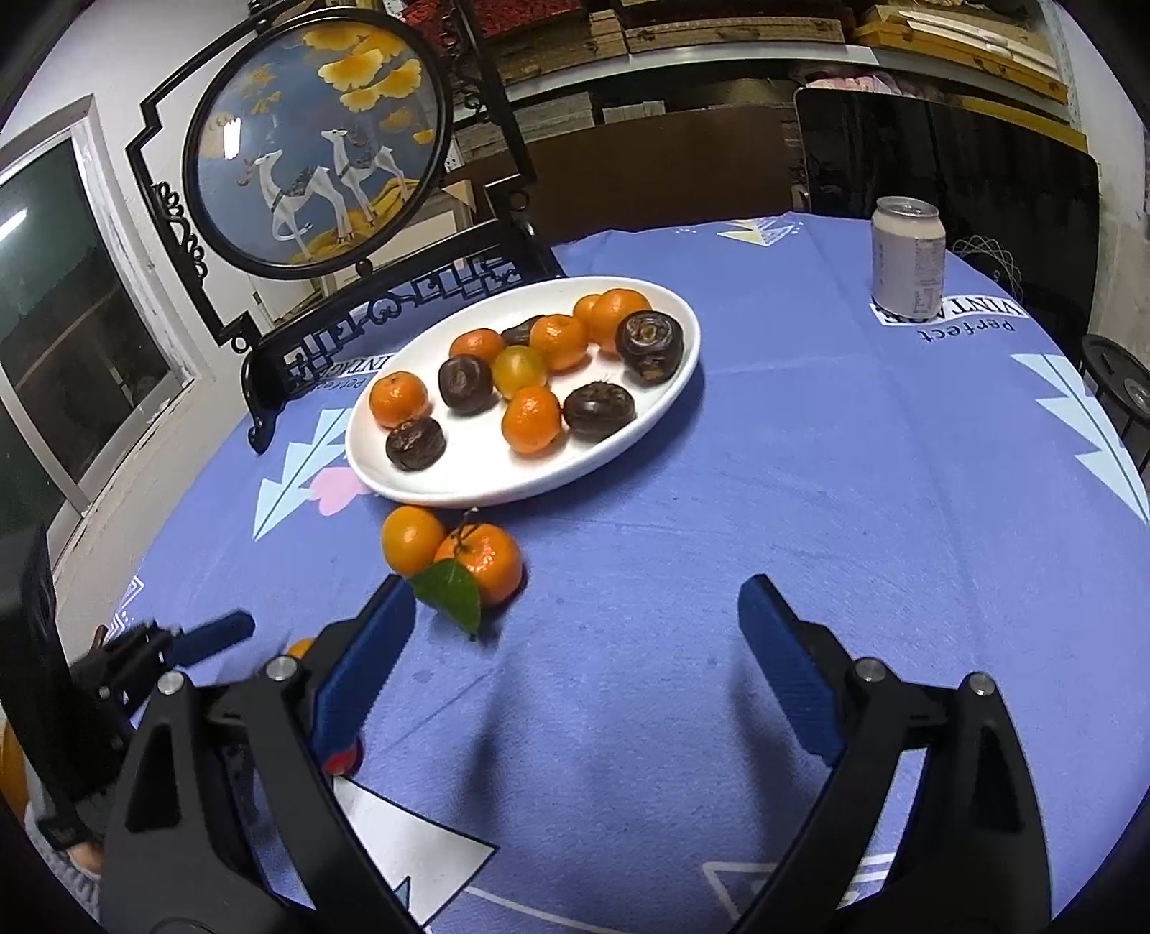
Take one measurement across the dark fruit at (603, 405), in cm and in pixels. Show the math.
Actual size ≈ 3.8 cm
Opposite edges: (568, 426), (628, 392)
Size in pixels = √((628 − 568)² + (426 − 392)²) = 69 px
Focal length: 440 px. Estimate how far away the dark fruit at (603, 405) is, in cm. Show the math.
Distance = focal length × actual size ÷ size in pixels = 440 × 3.8 ÷ 69 = 24.2 cm
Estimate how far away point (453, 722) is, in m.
0.158
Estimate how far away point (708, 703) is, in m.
0.140
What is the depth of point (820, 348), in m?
0.267
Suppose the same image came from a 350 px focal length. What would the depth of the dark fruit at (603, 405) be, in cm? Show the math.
Distance = focal length × actual size ÷ size in pixels = 350 × 3.8 ÷ 69 = 19.3 cm
